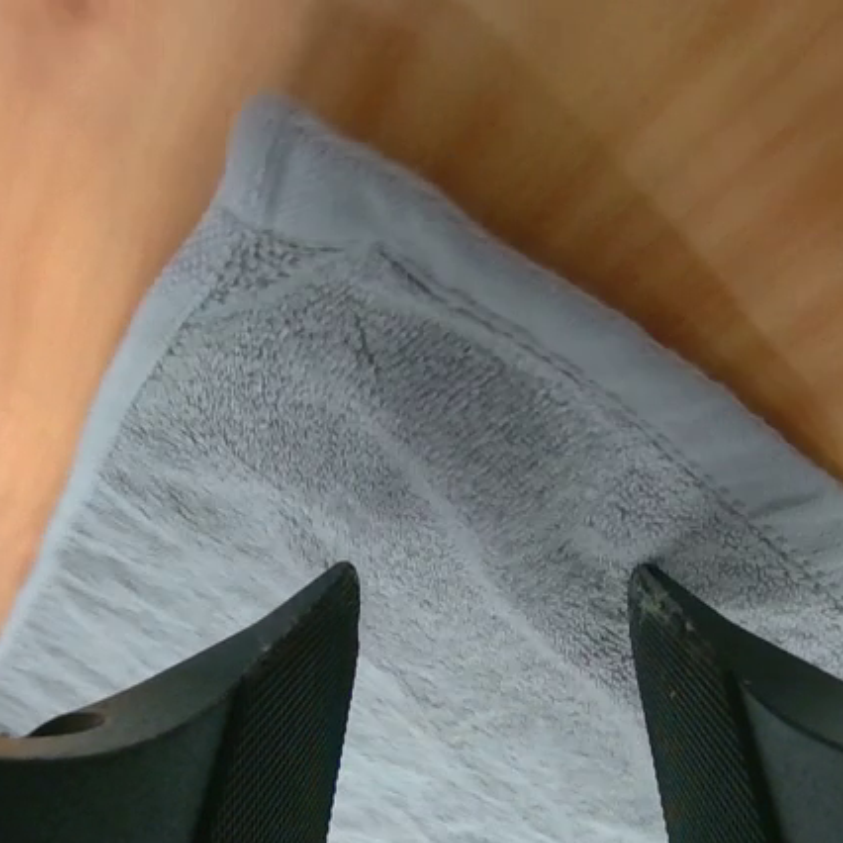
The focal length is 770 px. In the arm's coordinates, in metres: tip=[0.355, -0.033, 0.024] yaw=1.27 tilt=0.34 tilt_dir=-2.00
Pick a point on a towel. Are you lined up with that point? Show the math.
Towel: at (345, 380)
Where the gripper would land: (505, 555)
Gap right in the image ≈ -0.028 m
Gap up in the image ≈ 0.039 m
Image right, in the arm's axes = (cos(yaw), sin(yaw)) = (cos(1.27), sin(1.27)) = (0.296, 0.955)
Image up, in the arm's axes = (-sin(yaw), cos(yaw)) = (-0.955, 0.296)
Move = gap right × image right + gap up × image up = -0.028 × (0.296, 0.955) + 0.039 × (-0.955, 0.296) = (-0.046, -0.015) m
New position = tip + move = (0.355, -0.033) + (-0.046, -0.015) = (0.309, -0.048) m
Distance to move = √((-0.046)² + (-0.015)²) = 0.048 m
Lined up (within 0.02 m)? 0.048 ≥ 0.02, so no
